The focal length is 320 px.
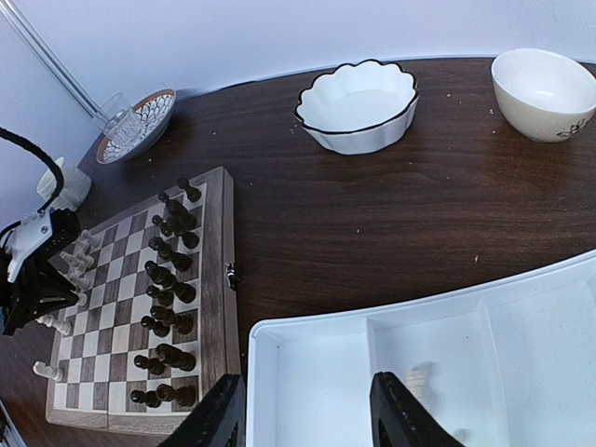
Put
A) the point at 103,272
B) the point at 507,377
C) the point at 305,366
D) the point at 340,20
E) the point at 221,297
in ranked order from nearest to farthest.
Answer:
the point at 507,377 < the point at 305,366 < the point at 221,297 < the point at 103,272 < the point at 340,20

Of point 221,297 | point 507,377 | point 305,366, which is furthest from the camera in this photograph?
point 221,297

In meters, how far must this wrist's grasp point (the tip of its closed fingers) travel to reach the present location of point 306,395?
0.142

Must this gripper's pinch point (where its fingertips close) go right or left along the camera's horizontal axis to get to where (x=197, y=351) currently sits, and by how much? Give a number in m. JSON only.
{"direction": "left", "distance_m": 0.089}

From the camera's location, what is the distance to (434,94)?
0.349 metres

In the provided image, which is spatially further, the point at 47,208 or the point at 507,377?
the point at 47,208

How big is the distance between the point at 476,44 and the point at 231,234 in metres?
0.438

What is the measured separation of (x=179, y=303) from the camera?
0.901 feet

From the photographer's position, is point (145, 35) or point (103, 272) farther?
point (145, 35)

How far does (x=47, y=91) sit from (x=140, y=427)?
33.50 inches

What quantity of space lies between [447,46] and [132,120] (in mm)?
569

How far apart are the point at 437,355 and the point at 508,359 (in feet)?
0.176

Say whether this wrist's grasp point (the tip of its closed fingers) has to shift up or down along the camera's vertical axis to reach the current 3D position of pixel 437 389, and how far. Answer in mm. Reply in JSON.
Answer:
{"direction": "down", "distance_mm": 61}

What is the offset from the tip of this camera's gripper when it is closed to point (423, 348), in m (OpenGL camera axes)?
(0.085, -0.037, -0.110)

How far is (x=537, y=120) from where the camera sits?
219 millimetres

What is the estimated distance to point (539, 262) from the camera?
7.97 inches

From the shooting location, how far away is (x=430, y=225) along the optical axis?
25.8 cm

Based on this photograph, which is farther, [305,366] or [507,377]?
[305,366]

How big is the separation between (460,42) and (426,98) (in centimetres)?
14.7

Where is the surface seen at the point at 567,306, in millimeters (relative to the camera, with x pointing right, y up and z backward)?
(198, -64, -172)

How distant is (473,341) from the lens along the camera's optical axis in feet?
0.625

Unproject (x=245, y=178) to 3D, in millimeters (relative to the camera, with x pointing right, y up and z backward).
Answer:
(-69, 52, -377)

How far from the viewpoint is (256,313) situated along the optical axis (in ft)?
0.884

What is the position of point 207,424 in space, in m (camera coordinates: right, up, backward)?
(-0.023, -0.049, -0.063)

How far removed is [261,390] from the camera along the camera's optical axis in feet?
0.652

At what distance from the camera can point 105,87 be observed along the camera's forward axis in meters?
0.656

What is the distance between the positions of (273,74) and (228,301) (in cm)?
42.7
